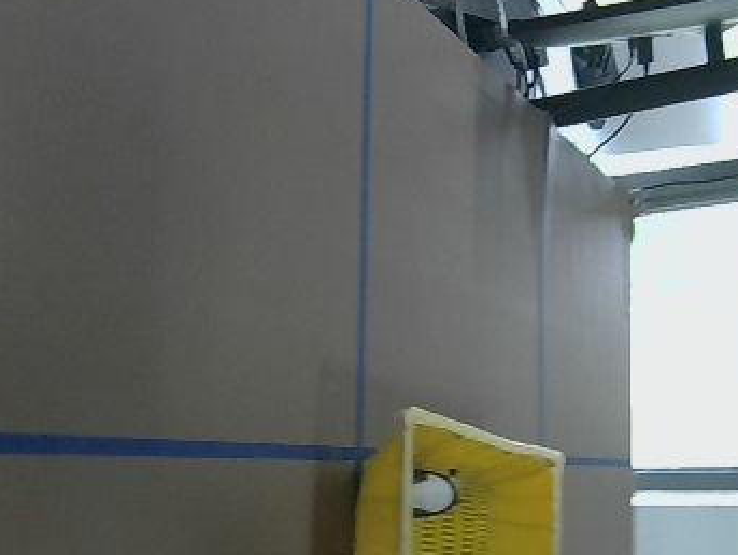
- In this photo, does the point at (x=381, y=100) lie less than 470 mm from the point the shot was taken from?
- nope
- Does the point at (x=59, y=308) or the point at (x=532, y=315) sit farther from the camera? Use a full sentence.
- Of the pair the point at (x=59, y=308) and the point at (x=532, y=315), the one farther out is the point at (x=532, y=315).
- How far away does the point at (x=483, y=153) sit from the point where this was shot? Tell me briefly.
- The point at (x=483, y=153) is at a depth of 998 mm.
- From this vantage point, how far off is the point at (x=461, y=446)? Use a full sentence.
- From the look of it, the point at (x=461, y=446) is 780 mm from the camera.
- What's the depth of the point at (x=338, y=196) in this frame? Use a full sentence.
- The camera is separated from the point at (x=338, y=196) by 750 mm.
